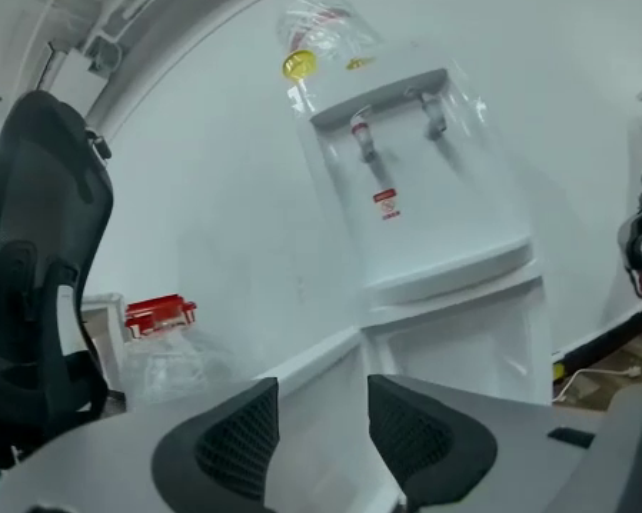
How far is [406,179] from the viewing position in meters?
0.310

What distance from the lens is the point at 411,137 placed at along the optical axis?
310 millimetres

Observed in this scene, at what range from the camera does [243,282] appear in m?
0.715

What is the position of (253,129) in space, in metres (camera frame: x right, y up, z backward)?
(-0.250, 0.483, -0.739)

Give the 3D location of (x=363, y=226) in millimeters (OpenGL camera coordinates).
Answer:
(65, 46, -322)

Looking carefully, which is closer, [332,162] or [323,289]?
[332,162]

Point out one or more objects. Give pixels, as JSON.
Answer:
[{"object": "door", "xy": [321, 380]}]

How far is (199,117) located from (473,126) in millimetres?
1100

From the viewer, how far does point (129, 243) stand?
1014 millimetres

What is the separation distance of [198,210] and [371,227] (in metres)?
0.771

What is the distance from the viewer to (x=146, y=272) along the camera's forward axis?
93.3 centimetres

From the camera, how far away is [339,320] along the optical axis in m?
0.599

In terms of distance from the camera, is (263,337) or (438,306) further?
(263,337)

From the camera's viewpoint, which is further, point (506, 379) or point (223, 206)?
point (223, 206)

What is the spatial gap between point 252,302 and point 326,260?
29.7 centimetres

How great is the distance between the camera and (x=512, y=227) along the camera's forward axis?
24.4 centimetres

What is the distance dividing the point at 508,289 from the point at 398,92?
34.6 centimetres

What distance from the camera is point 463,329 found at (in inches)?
15.80
